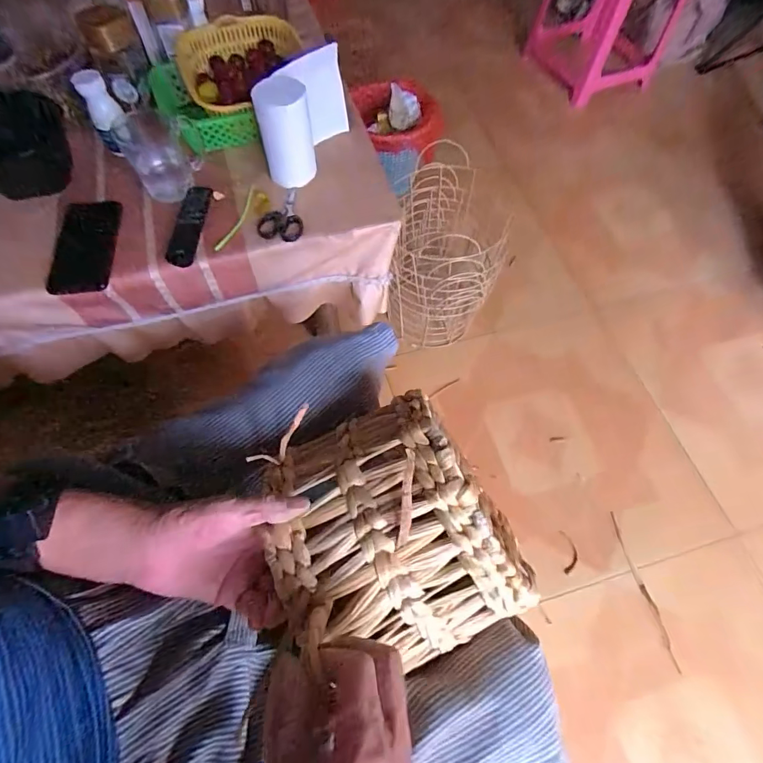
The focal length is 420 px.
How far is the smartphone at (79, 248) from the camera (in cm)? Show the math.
Edges: (97, 201), (75, 294)
Physical span parallel to the image plane ~ 13.5 cm
Span in the image = sqrt((97 - 75)**2 + (294 - 201)**2) = 96 px
Depth = focal length * physical span / span in the image = 420 * 13.5 / 96 = 59.1 cm
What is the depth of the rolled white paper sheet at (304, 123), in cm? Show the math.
Edges: (286, 63), (314, 177)
Physical span parallel to the image plane ~ 18.1 cm
Span in the image = sqrt((314 - 286)**2 + (177 - 63)**2) = 117 px
Depth = focal length * physical span / span in the image = 420 * 18.1 / 117 = 65.0 cm
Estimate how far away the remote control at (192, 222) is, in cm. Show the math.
Edges: (201, 186), (177, 267)
Physical span parallel to the image plane ~ 12.2 cm
Span in the image = sqrt((201 - 177)**2 + (267 - 186)**2) = 84 px
Depth = focal length * physical span / span in the image = 420 * 12.2 / 84 = 61.0 cm
